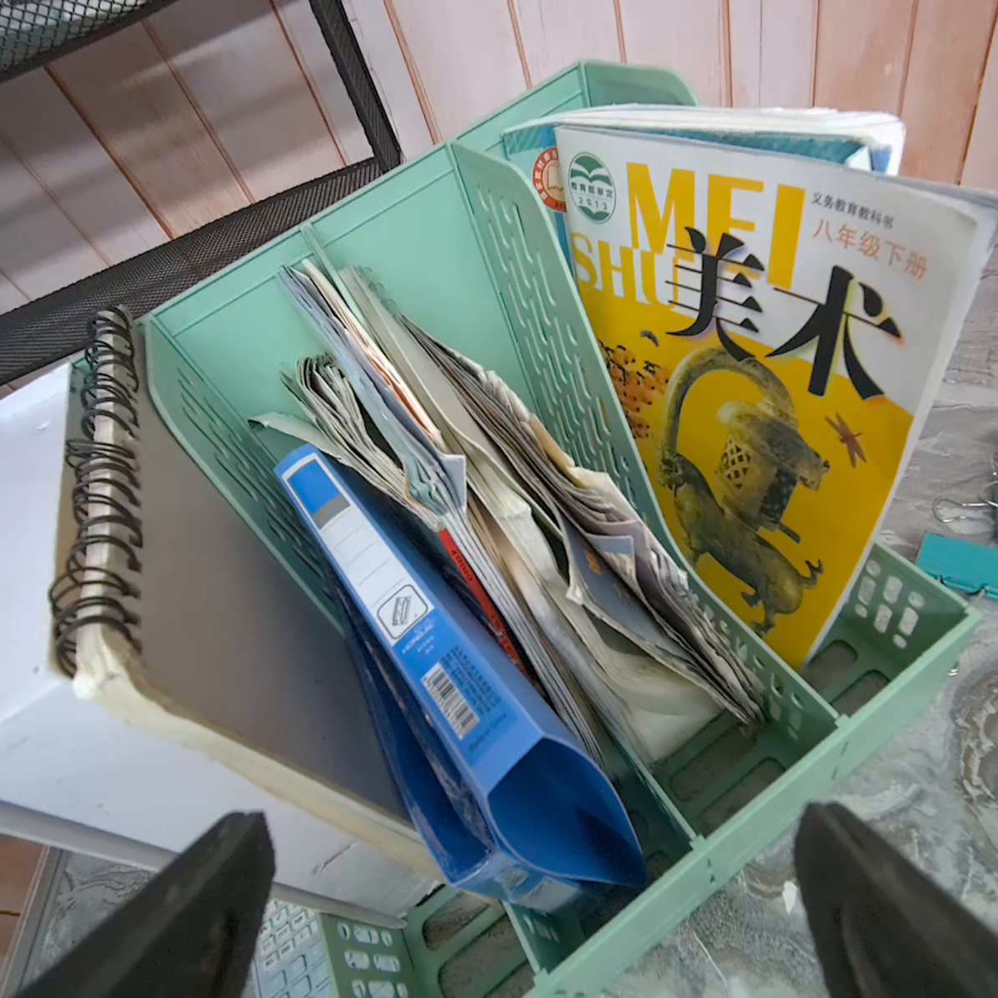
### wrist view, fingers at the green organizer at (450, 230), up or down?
up

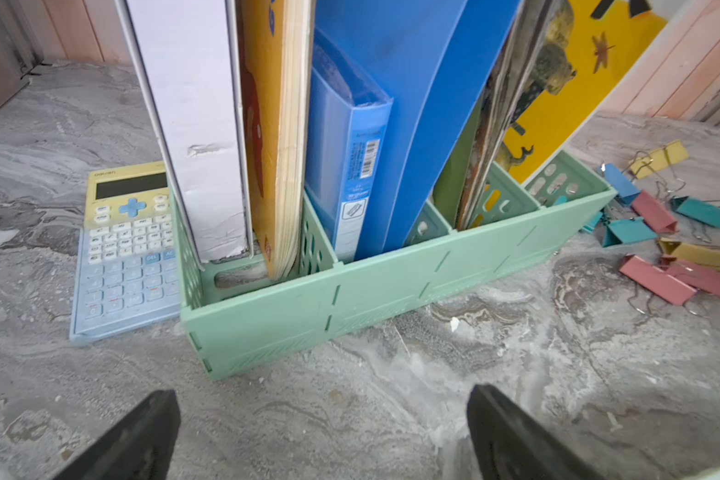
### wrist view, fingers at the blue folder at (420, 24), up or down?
up

